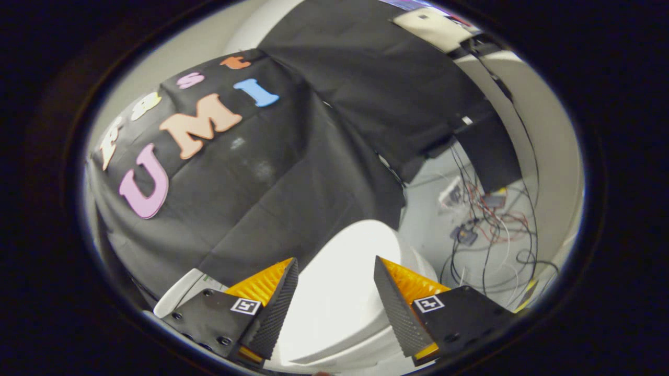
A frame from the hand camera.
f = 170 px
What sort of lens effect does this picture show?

Round fisheye view with dark edges

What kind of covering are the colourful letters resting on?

A black cloth-like sheet

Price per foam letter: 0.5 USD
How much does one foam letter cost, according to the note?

0.5 USD

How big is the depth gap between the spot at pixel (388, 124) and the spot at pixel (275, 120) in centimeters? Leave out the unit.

19.8

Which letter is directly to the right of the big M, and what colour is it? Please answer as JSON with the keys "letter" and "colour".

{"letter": "I", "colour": "blue"}

